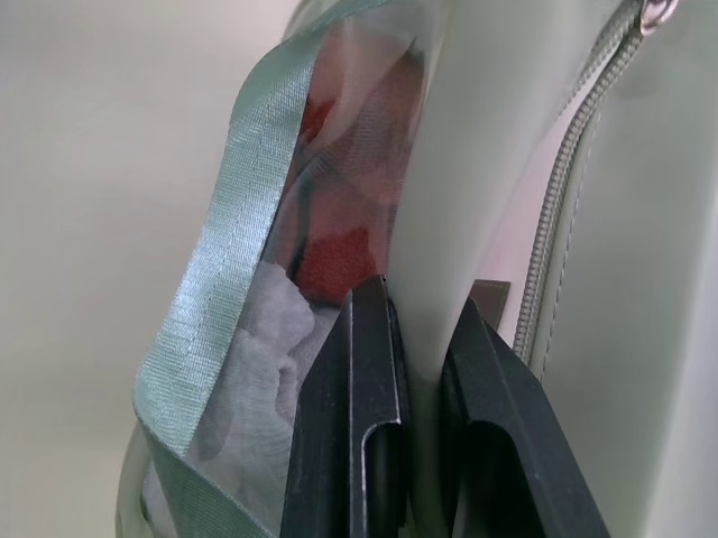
Question: Depth-wise, which is further back, pixel (399, 285) or pixel (148, 408)?
A) pixel (399, 285) B) pixel (148, 408)
Answer: B

Question: Next, the distance between pixel (444, 191) and pixel (417, 295).
A) 0.6 in B) 1.1 in
Answer: A

Question: Which one is closer to the lens, pixel (224, 187) or pixel (417, 295), in this image?
A) pixel (417, 295) B) pixel (224, 187)
Answer: A

Question: how about pixel (444, 191), is it farther than 6.1 in from the camera
A) Yes B) No
Answer: B

Question: Say the depth of pixel (186, 376).
A) 3.9 in B) 17.5 in C) 8.3 in
Answer: A

Question: From where this photo was taken, how far away is pixel (515, 159)?
A) 1.5 in B) 2.4 in C) 0.6 in D) 0.9 in
Answer: B

